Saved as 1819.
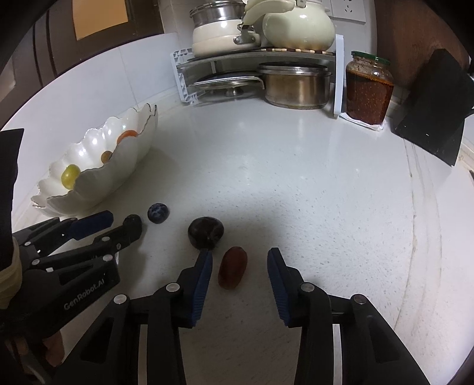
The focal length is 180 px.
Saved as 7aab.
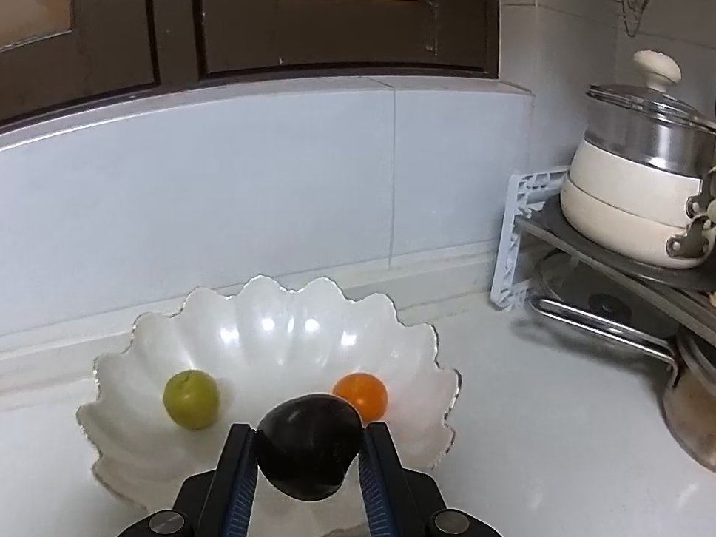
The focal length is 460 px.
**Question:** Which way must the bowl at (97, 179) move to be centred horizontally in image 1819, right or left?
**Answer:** right

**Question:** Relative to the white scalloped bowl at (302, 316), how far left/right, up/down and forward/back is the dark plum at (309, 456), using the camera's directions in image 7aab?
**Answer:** right: 0.6cm / down: 3.2cm / back: 33.1cm

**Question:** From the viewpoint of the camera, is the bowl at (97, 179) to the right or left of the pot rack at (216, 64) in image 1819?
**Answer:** left

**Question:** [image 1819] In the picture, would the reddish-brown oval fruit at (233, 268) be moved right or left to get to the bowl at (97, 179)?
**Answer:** left

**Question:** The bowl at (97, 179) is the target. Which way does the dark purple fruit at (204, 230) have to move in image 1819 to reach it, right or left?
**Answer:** left

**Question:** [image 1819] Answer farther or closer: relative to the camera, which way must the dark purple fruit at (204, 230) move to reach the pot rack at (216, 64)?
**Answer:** farther

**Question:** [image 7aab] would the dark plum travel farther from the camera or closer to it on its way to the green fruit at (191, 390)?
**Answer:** farther

